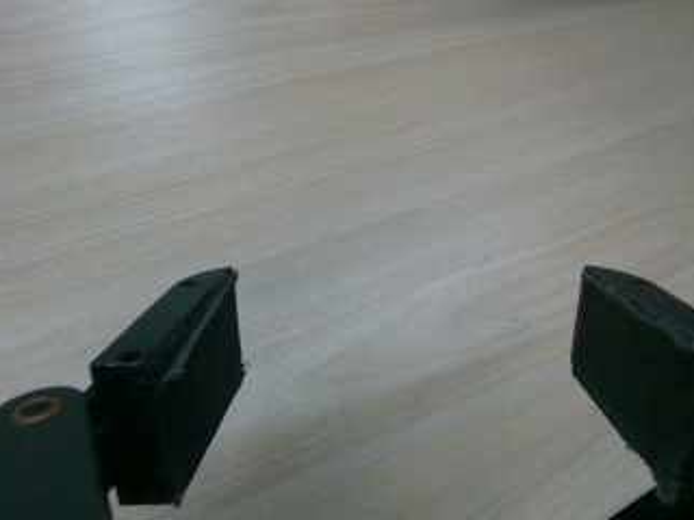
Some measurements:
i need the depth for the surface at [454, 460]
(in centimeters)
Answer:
Estimated at 12.9 cm.
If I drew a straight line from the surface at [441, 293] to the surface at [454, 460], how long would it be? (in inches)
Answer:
The distance is about 2.0 in.
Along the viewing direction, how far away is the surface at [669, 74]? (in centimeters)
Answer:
The depth is 23.3 cm.
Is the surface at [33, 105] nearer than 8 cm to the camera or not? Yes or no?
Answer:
No.
